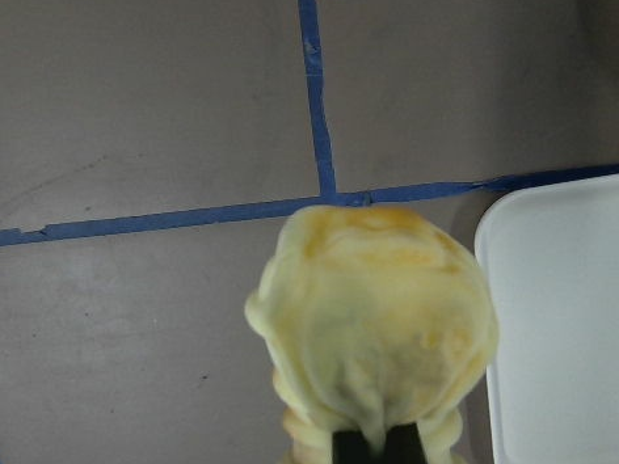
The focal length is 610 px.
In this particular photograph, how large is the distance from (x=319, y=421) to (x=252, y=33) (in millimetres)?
256

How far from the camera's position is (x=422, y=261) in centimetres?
15.4

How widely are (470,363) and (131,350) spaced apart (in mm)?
293

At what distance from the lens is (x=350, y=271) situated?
151 mm

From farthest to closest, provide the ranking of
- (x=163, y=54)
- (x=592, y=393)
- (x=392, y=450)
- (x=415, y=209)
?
(x=592, y=393), (x=415, y=209), (x=163, y=54), (x=392, y=450)

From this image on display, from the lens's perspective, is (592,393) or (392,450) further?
(592,393)

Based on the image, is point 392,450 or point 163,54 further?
point 163,54

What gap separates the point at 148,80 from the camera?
354mm

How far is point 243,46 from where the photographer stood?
1.146ft

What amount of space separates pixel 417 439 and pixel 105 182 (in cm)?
28.2

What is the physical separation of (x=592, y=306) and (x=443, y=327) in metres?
0.287

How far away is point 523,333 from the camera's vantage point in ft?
1.308

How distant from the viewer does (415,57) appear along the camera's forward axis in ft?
1.155

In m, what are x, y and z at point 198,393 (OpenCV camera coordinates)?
(-0.074, 0.108, 0.409)

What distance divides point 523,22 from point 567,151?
0.267 feet

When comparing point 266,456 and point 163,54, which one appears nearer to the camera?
point 163,54

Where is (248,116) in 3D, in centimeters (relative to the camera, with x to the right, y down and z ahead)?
(-3.6, -6.8, 36.0)

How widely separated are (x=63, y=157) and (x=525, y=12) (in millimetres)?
282

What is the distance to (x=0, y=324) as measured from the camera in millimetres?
394

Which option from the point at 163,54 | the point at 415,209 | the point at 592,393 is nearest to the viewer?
the point at 163,54

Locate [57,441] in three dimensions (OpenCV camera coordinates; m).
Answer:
(-0.171, 0.142, 0.417)

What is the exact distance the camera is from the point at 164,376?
1.329 feet

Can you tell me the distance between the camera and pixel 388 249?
154 millimetres
